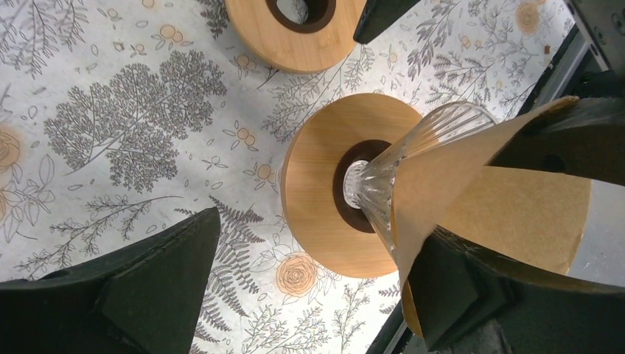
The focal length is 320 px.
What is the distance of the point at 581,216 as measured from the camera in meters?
0.15

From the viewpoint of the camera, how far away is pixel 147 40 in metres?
0.24

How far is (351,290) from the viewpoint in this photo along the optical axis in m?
0.31

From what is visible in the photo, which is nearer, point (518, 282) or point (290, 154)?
point (518, 282)

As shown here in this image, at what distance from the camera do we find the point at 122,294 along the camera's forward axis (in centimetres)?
7.5

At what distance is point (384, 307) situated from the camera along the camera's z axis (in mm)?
326

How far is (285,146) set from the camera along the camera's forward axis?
0.922 ft

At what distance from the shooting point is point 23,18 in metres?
0.21

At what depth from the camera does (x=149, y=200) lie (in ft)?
0.80

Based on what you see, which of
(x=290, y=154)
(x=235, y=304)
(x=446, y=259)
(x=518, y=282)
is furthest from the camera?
(x=235, y=304)

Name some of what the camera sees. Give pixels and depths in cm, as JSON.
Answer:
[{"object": "flowered worktop", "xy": [147, 133], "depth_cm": 24.2}, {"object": "dripper", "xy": [379, 182], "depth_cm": 16.0}]

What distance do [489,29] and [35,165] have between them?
0.45 m

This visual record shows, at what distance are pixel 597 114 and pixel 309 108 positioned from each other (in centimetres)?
22.1

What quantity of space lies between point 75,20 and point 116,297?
24.0cm

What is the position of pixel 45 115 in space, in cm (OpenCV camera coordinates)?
(-18.7, -4.5, 21.9)

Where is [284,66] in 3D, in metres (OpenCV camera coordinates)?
(-0.024, -0.090, 0.252)

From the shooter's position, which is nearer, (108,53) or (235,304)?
(108,53)

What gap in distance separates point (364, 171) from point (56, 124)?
0.22 metres
